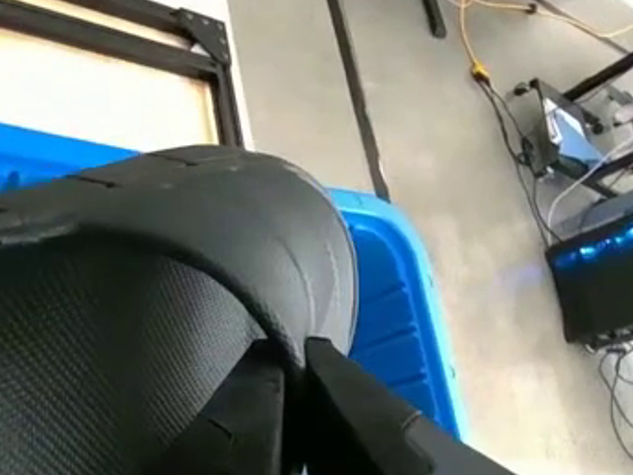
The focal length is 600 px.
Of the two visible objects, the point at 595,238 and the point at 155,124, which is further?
the point at 595,238

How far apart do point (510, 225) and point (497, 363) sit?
0.769m

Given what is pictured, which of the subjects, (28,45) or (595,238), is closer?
(28,45)

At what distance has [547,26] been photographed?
13.979 feet

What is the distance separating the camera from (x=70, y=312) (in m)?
0.110

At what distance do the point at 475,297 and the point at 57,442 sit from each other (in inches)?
98.03

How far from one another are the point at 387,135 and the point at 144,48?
2.003 metres

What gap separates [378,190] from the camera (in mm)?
2354

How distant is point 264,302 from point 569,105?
368.3 cm

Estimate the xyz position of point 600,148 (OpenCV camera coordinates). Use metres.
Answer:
(1.483, -0.466, 3.395)

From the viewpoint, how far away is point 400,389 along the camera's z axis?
421 mm

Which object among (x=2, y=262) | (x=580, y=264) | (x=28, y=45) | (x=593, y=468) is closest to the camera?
(x=2, y=262)

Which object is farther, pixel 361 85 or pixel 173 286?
pixel 361 85

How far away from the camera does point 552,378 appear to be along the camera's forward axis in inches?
103.38

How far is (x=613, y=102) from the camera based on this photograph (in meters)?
3.467

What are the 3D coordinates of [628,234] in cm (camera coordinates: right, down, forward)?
(133.0, -0.7, 276.8)

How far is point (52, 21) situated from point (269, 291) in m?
0.554

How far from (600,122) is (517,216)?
0.906 m

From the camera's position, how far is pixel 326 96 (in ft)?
7.829

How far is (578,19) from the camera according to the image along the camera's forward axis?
4.655m

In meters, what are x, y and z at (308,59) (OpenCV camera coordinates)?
(-0.042, -0.698, 2.409)

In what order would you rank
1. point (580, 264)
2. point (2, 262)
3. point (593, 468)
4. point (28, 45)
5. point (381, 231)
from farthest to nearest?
point (580, 264) → point (593, 468) → point (28, 45) → point (381, 231) → point (2, 262)

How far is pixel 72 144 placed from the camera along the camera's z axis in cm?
29.2
